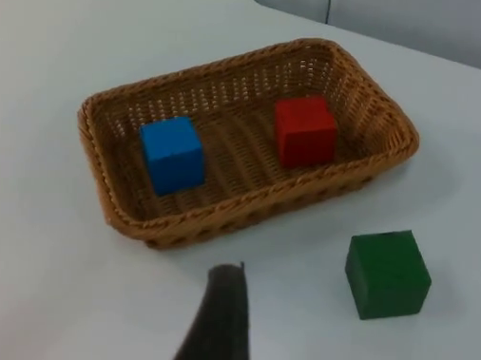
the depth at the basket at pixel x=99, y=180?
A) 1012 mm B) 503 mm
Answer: B
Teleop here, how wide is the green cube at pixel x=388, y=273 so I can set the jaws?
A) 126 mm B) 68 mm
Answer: B
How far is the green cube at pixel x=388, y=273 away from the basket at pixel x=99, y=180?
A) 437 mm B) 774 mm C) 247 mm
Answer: C
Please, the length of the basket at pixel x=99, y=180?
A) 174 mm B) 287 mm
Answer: B
